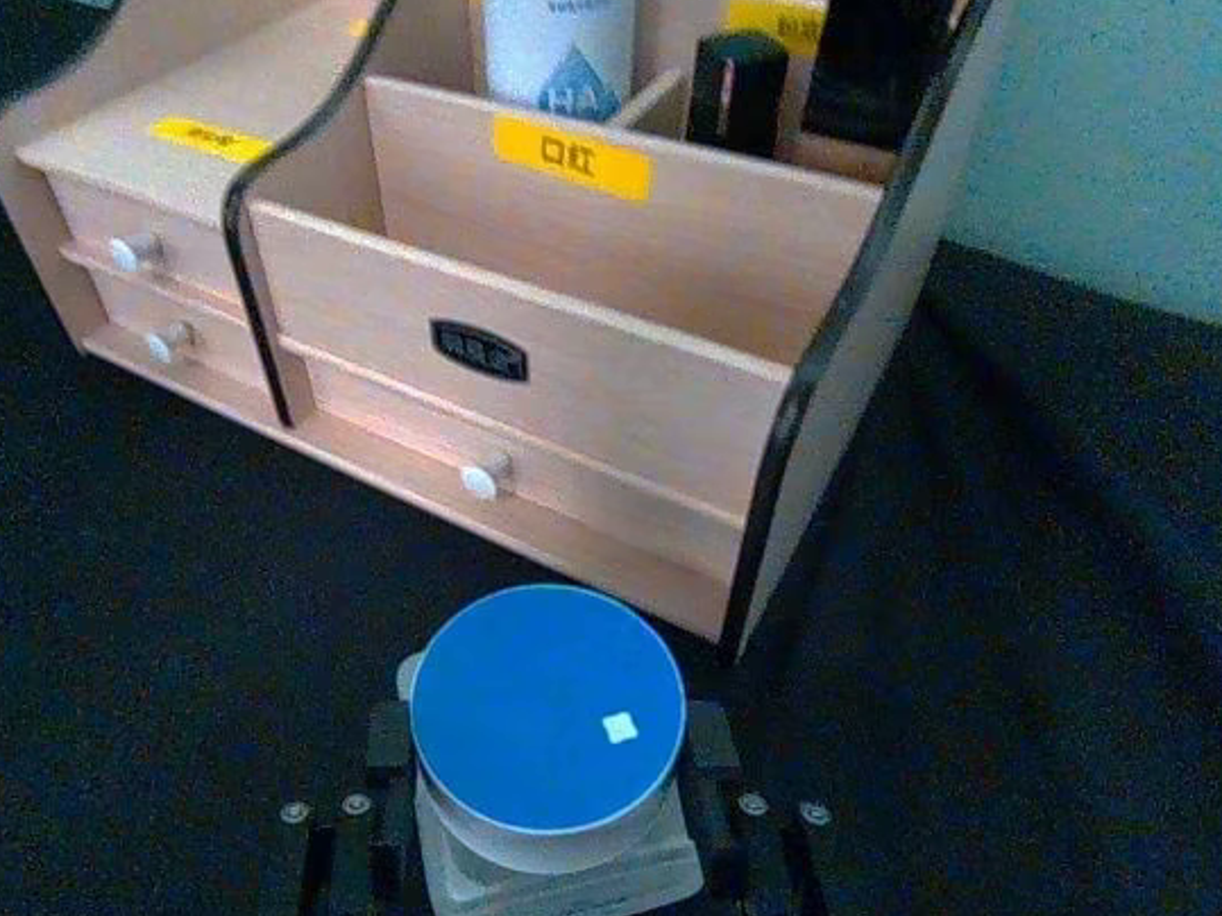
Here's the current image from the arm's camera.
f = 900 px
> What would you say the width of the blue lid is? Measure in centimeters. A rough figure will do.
4cm
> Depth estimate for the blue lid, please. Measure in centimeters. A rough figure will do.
15cm
